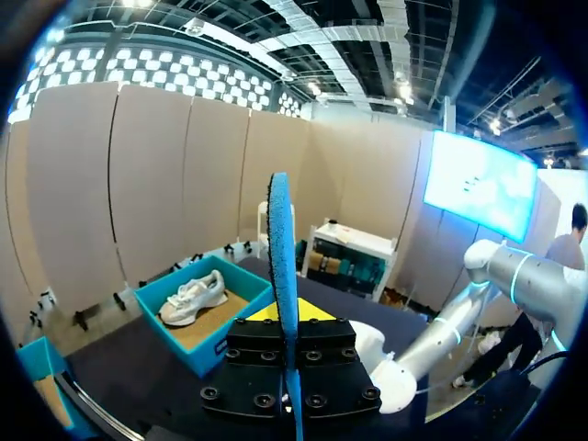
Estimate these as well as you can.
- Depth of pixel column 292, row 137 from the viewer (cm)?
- around 233.3 centimetres
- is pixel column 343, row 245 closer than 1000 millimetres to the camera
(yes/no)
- no
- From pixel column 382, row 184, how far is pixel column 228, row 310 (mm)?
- around 1899 millimetres
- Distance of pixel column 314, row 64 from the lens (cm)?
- around 460.2 centimetres
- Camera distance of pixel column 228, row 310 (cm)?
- around 63.8 centimetres
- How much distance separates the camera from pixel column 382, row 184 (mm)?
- around 1897 millimetres
